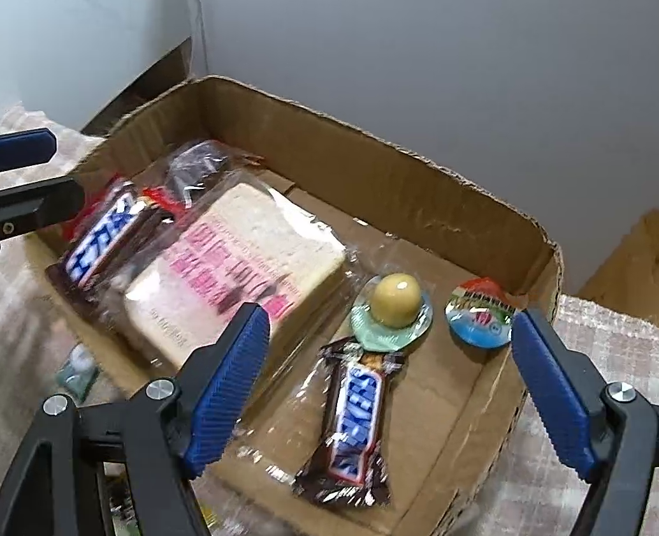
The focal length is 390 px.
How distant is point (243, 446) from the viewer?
0.582ft

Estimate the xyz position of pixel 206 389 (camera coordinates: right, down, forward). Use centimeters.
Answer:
(-2.8, 2.7, 8.2)

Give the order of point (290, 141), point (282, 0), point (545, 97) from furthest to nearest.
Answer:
point (282, 0), point (545, 97), point (290, 141)

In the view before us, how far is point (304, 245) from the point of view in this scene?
20.3 cm

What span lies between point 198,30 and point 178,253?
664mm

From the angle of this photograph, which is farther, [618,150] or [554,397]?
[618,150]

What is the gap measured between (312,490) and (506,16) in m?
0.568

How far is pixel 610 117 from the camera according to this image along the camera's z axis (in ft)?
1.513

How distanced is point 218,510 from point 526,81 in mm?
616

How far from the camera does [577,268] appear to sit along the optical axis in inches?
30.17

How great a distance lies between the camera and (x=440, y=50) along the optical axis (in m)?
0.503

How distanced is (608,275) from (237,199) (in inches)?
31.07

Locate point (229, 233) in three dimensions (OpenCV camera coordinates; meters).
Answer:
(-0.051, -0.016, 0.196)

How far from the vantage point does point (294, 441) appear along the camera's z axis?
0.179 meters

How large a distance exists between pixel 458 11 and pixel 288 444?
549mm

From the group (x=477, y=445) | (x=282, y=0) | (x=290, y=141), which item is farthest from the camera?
(x=282, y=0)

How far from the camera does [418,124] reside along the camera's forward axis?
632 mm

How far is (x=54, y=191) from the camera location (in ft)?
0.425

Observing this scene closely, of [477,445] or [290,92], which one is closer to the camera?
[477,445]

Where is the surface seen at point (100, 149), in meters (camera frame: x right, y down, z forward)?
(-0.148, -0.067, 0.210)

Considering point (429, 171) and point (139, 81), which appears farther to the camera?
point (139, 81)

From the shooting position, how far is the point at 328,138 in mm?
220

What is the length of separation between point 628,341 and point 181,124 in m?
0.339
